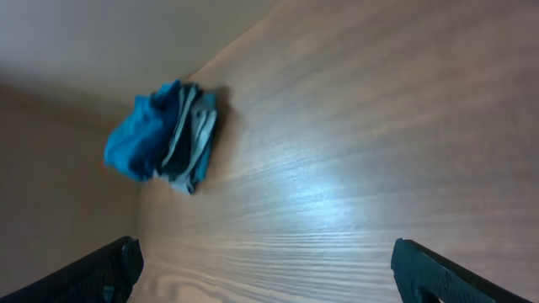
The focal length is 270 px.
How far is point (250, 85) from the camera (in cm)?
62.8
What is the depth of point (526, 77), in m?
0.279
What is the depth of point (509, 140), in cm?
27.9
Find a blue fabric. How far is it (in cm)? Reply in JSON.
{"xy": [139, 138], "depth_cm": 61.0}
